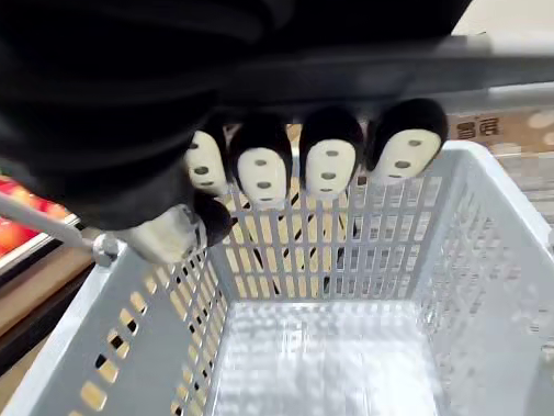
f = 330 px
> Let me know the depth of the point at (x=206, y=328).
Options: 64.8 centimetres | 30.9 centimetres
30.9 centimetres
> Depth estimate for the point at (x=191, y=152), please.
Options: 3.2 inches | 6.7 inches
3.2 inches
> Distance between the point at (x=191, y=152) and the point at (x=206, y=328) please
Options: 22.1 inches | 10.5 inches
10.5 inches
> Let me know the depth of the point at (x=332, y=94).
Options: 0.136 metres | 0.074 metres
0.074 metres
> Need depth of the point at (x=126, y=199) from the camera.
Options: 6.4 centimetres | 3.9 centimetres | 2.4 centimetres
6.4 centimetres
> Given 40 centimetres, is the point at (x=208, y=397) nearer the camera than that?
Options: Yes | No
Yes
